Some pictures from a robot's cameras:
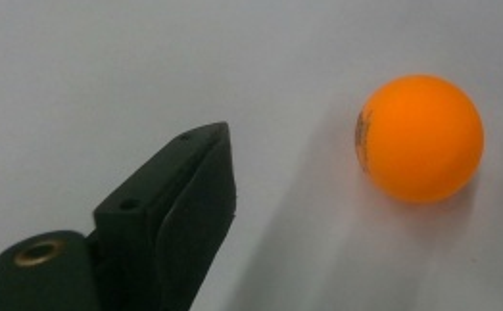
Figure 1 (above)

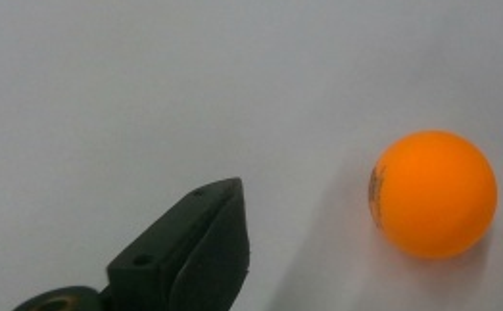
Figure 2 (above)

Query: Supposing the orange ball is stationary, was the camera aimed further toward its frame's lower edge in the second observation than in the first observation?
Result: No.
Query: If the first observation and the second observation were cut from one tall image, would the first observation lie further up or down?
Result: Down.
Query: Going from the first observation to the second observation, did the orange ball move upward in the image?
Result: No.
